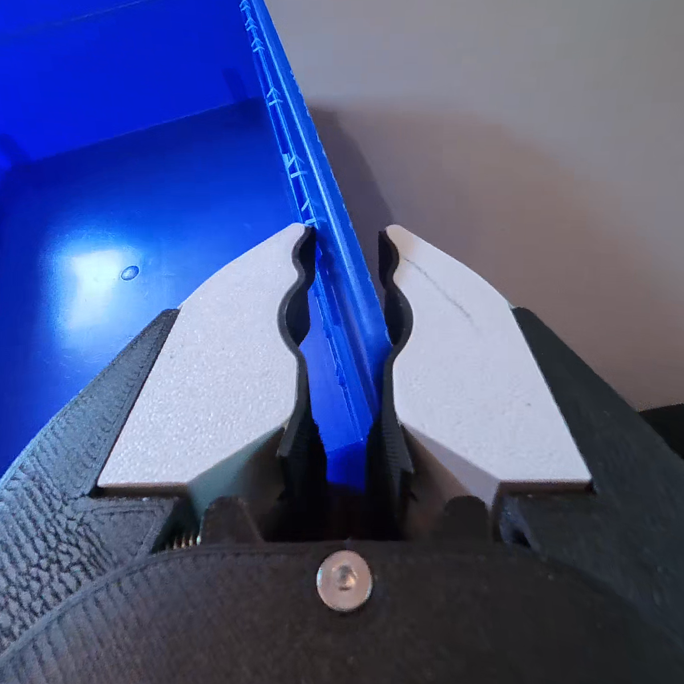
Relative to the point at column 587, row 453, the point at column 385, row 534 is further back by 0.090 meters.
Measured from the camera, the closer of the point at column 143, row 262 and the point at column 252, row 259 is the point at column 252, row 259.
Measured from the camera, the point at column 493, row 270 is 0.212 meters away.
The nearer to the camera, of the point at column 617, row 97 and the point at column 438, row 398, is the point at column 438, row 398.
